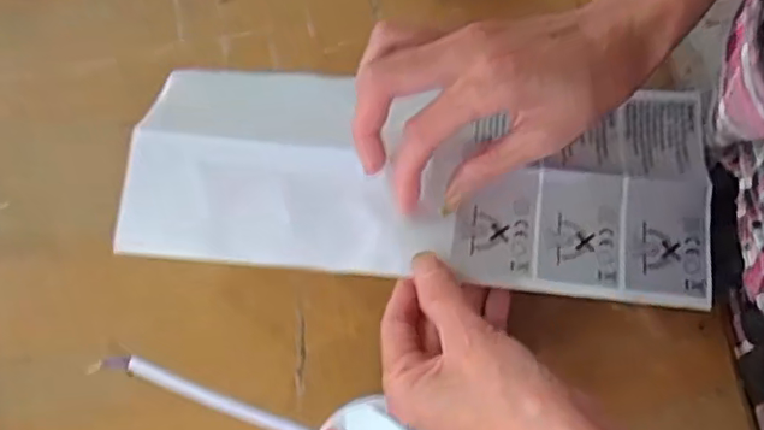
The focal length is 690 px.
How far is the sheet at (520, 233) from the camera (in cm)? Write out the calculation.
Edges: (129, 146), (709, 203)
Actual size: about 30.5 cm
Size in pixels = sqrt((709 - 129)^2 + (203 - 146)^2) = 583 px
Distance from the camera = focal length * actual size / size in pixels = 690 * 30.5 / 583 = 36.1 cm
